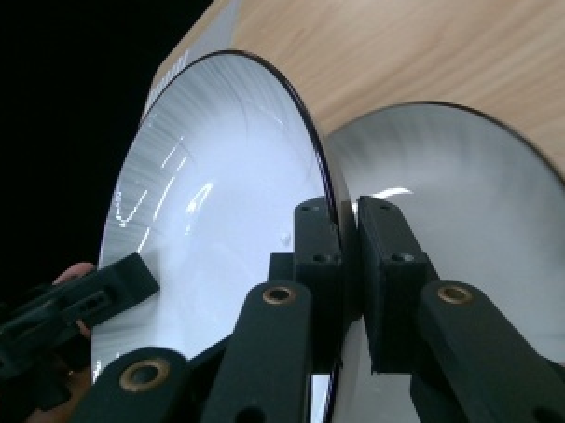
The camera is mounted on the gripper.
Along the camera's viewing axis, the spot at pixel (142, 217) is 21.3 cm out.
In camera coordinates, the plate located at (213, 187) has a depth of 19.3 cm.
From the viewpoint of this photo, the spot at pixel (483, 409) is 4.7 cm away.
